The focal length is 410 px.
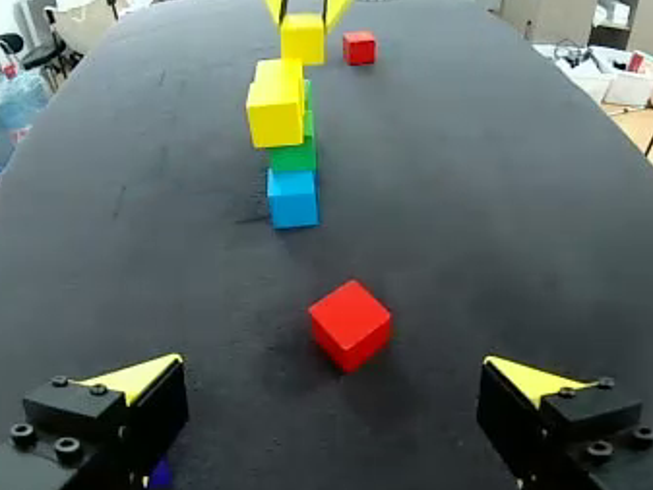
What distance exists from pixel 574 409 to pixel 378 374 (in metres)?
0.15

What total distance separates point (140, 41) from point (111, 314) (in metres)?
0.51

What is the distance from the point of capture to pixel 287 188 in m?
0.26

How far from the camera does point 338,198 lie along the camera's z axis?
0.966 ft

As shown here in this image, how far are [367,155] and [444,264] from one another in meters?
0.12

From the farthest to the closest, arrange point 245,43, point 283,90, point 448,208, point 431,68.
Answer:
point 245,43
point 431,68
point 448,208
point 283,90

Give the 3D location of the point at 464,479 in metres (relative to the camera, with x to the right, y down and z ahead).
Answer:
(0.066, 0.115, 0.167)

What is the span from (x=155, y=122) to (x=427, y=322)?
0.33m

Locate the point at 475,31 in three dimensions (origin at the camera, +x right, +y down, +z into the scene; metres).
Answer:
(0.216, -0.303, 0.501)

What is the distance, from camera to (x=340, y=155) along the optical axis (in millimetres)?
325

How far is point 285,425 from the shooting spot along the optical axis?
0.19 metres

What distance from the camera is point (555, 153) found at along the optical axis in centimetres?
31.9

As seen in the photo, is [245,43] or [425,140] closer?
[425,140]

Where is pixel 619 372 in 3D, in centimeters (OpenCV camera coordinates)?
(17.3, 8.0, 18.9)

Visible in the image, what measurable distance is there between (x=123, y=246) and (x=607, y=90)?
88.99 inches

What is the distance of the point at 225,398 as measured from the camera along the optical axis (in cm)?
20.2

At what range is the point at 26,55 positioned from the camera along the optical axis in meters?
1.72

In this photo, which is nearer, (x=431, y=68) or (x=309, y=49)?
(x=309, y=49)

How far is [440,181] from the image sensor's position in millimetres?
301

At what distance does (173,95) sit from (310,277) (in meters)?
0.30

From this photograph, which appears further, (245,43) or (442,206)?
(245,43)

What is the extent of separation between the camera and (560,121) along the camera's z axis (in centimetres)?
35.3

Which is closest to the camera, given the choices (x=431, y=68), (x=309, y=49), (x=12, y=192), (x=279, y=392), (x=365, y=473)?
(x=365, y=473)
